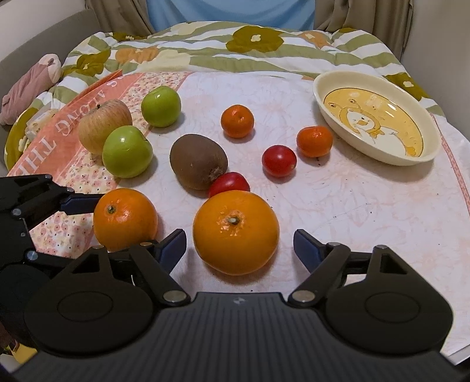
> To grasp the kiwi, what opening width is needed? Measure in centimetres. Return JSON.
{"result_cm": 4.9}
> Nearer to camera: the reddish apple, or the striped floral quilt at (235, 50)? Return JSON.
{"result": "reddish apple"}
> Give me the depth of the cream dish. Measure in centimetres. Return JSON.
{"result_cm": 18.5}
